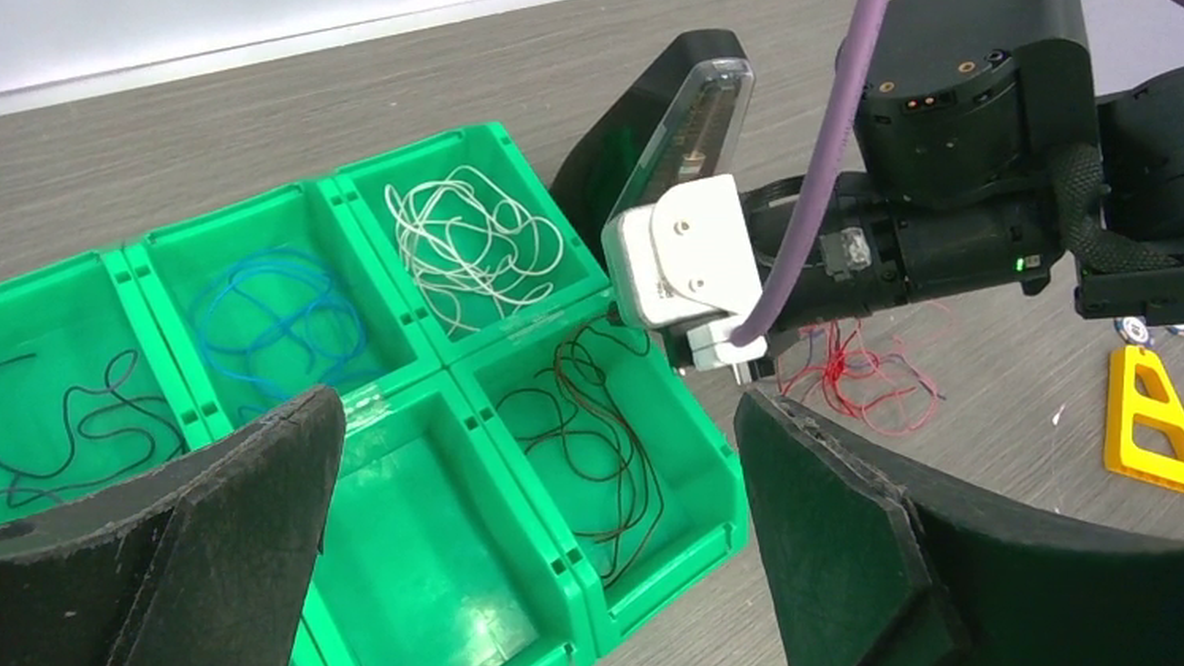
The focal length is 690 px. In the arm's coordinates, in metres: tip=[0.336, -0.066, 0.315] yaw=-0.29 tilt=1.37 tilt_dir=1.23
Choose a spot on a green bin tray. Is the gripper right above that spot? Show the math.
Green bin tray: at (443, 584)
Spot straight below the gripper: (445, 580)
Offset right in the image ≈ -0.002 m
Offset up in the image ≈ -0.003 m
Image right, in the arm's axes = (cos(yaw), sin(yaw)) = (cos(-0.29), sin(-0.29)) = (0.958, -0.286)
Image up, in the arm's axes = (-sin(yaw), cos(yaw)) = (0.286, 0.958)
Move = offset right · image right + offset up · image up = -0.002 · (0.958, -0.286) + (-0.003) · (0.286, 0.958) = (-0.003, -0.002) m
Target = tip + move = (0.336, -0.066) + (-0.003, -0.002) = (0.333, -0.068) m
Length of the move = √((-0.003)² + (-0.002)²) = 0.004 m
Lined up (within 0.02 m)? 0.004 < 0.02, so yes
